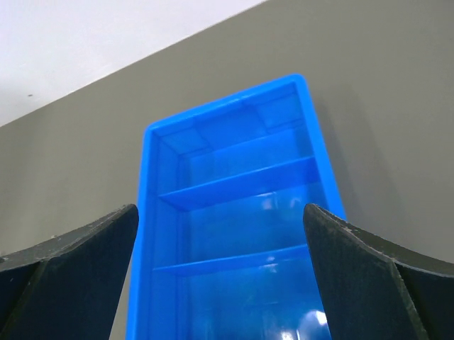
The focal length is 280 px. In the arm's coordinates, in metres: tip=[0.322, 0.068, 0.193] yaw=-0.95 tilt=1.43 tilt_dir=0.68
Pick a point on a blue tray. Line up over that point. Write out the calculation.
Blue tray: pixel (234, 166)
Spot straight below the gripper: (289, 272)
Error right in the image ~ -0.056 m
Error up in the image ~ 0.141 m
Image right, in the arm's axes = (cos(yaw), sin(yaw)) = (cos(-0.95), sin(-0.95)) = (0.582, -0.813)
Image up, in the arm's axes = (-sin(yaw), cos(yaw)) = (0.813, 0.582)
Move = error right * image right + error up * image up = -0.056 * (0.582, -0.813) + 0.141 * (0.813, 0.582) = (0.082, 0.128) m
New position = tip + move = (0.322, 0.068) + (0.082, 0.128) = (0.404, 0.196) m
Distance to move = sqrt(0.082**2 + 0.128**2) = 0.152 m
Already lined up (within 0.02 m)? 0.152 >= 0.02, so no
